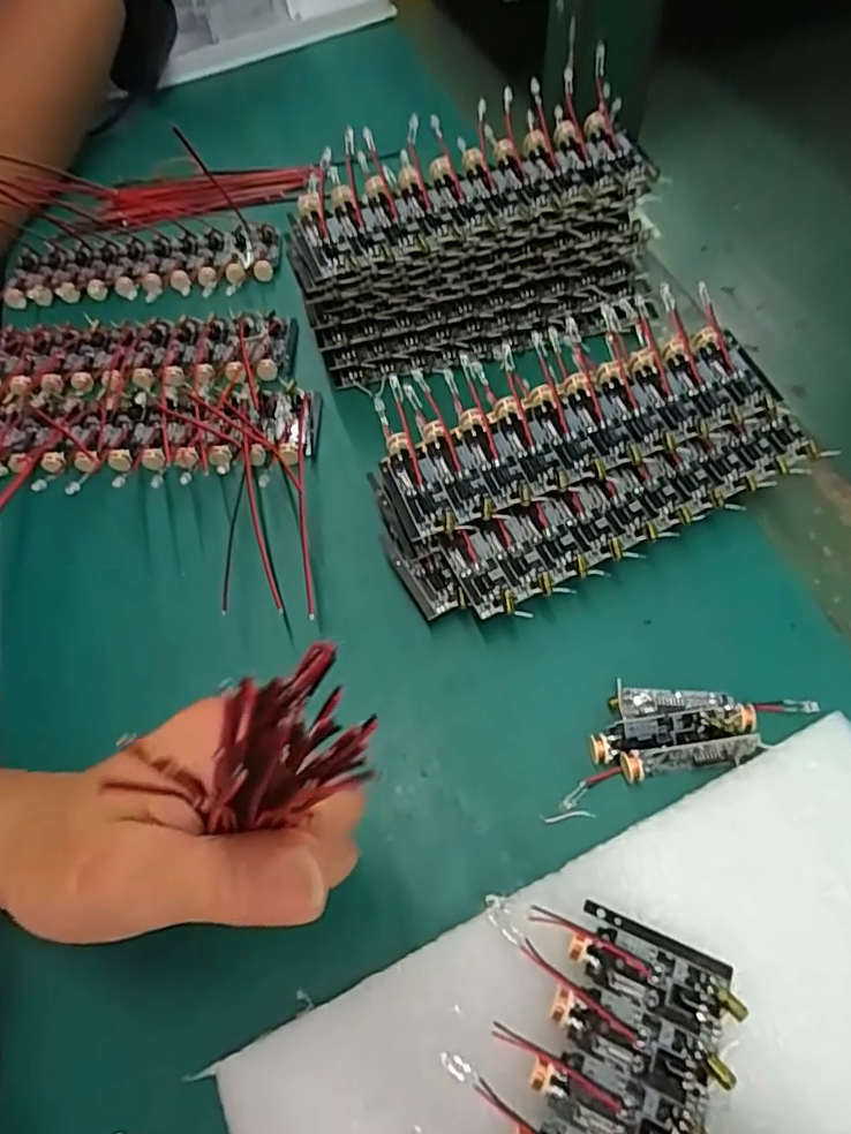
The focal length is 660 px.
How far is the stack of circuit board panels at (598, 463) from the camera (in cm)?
26.7
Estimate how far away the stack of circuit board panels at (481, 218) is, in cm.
31.6
